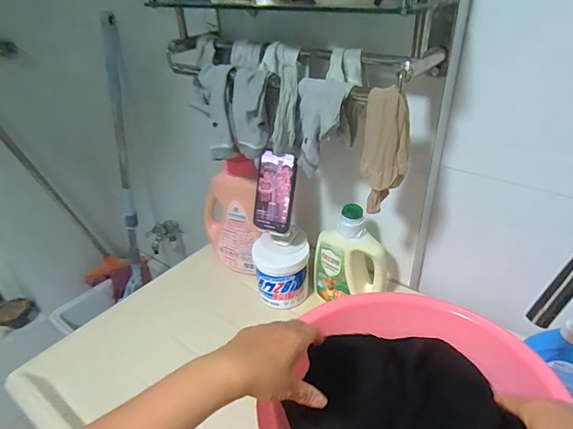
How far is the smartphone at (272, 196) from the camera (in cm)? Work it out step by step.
Edge pixels: (285, 153), (276, 233)
Real size parallel to the image plane ≈ 14.8 cm
Apparent size = √((285 − 276)² + (233 − 153)²) = 81 px
Focal length ≈ 400 px
Depth = focal length × real size / apparent size = 400 × 14.8 / 81 = 73.1 cm
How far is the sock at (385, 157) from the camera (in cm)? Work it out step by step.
Edge pixels: (387, 86), (379, 212)
Real size parallel to the image plane ≈ 17.0 cm
Apparent size = √((387 − 379)² + (212 − 86)²) = 126 px
Depth = focal length × real size / apparent size = 400 × 17.0 / 126 = 54.0 cm
